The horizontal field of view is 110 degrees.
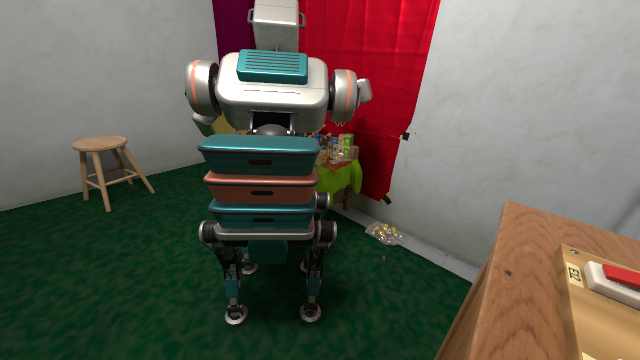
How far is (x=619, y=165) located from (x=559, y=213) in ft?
0.89

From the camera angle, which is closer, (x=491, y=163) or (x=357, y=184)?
(x=491, y=163)

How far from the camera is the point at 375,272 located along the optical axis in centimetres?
127.3

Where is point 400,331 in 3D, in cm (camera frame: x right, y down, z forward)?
(35.0, 65.9, 99.1)

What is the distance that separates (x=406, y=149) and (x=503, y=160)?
0.48 m

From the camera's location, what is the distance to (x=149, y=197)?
5.959 feet

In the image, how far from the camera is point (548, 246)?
1.057 feet

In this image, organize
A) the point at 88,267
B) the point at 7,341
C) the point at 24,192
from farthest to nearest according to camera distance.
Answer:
the point at 24,192
the point at 88,267
the point at 7,341

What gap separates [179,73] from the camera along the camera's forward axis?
82.13 inches

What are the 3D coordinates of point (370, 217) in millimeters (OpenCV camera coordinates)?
(389, 289, 1753)

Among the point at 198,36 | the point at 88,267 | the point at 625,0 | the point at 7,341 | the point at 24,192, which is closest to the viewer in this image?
the point at 625,0

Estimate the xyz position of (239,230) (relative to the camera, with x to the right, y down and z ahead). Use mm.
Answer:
(-243, 153, 687)

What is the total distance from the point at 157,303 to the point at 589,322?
1362 mm

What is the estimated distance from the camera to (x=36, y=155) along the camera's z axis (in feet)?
5.27

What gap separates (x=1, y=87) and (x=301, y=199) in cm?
216.0

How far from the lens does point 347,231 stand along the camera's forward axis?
5.187ft

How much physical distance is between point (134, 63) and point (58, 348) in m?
1.92

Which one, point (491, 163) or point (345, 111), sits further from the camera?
point (491, 163)

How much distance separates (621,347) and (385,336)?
3.103 ft

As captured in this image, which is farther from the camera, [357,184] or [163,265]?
[357,184]

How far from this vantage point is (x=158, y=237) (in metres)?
1.42

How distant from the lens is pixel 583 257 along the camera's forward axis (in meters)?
0.28

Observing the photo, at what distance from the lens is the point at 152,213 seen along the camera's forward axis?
1.63m
